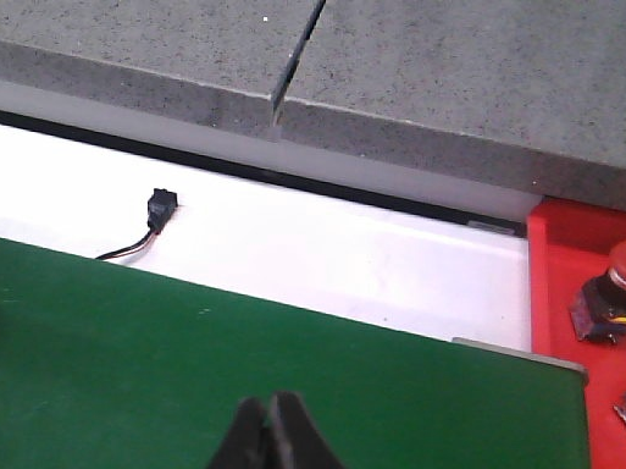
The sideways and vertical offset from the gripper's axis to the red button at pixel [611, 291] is 229 mm right and 79 mm down.
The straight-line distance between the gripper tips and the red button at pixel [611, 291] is 371 mm.
